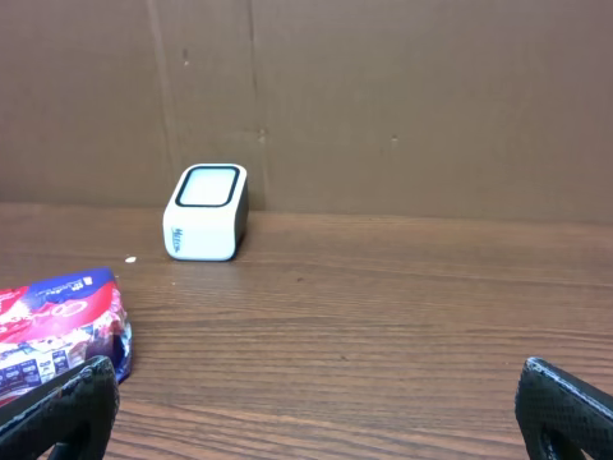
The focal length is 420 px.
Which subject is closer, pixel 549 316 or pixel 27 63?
pixel 549 316

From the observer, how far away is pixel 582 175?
22.10 inches

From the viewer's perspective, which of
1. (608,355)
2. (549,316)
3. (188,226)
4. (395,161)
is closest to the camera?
(608,355)

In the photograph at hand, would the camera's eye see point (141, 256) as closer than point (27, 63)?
Yes

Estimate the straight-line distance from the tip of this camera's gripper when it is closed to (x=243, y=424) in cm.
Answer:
23.5

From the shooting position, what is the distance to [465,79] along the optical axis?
53.7cm

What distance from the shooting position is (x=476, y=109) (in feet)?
1.801

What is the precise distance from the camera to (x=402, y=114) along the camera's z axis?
22.39 inches

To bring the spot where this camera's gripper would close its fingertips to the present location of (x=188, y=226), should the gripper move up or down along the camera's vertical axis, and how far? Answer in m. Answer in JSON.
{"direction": "up", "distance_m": 0.038}

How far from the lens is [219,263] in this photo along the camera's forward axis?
1.686 feet

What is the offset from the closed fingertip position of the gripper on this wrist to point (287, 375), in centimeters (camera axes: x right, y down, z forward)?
(-1.7, 8.5, 24.8)

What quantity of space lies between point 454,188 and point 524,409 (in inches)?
21.42

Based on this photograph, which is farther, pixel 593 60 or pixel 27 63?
pixel 27 63

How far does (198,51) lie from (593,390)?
2.005ft

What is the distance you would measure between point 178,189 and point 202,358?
24.9 centimetres

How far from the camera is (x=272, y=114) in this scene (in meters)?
0.599

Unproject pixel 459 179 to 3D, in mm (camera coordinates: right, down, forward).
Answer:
(220, -73, 592)

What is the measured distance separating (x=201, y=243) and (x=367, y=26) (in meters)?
0.348

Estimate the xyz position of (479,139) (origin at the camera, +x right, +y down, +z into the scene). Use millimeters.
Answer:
(239, -124, 565)

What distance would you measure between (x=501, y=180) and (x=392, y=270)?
0.232 m

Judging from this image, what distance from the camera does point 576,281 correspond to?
0.452 metres

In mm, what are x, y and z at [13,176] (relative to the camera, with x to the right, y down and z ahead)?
(-509, -92, 723)

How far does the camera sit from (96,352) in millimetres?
318

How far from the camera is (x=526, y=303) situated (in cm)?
42.1

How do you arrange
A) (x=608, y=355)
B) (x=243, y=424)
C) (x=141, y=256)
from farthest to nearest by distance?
(x=141, y=256) > (x=608, y=355) > (x=243, y=424)

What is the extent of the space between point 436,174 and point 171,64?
0.410m

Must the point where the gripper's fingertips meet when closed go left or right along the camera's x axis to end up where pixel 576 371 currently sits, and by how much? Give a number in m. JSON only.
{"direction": "right", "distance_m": 0.221}
